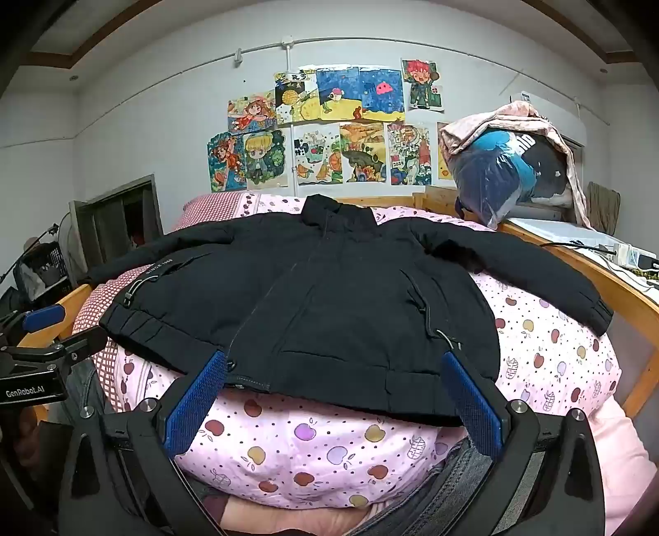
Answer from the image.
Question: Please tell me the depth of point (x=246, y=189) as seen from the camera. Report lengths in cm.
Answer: 140.0 cm.

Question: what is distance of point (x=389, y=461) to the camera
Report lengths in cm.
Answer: 17.0 cm.

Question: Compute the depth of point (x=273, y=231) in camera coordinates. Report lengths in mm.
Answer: 578 mm.

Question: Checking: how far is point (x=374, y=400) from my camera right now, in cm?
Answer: 18.5 cm.

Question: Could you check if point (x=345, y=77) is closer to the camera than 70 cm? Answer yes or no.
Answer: No.

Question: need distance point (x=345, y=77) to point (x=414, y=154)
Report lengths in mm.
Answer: 624 mm.

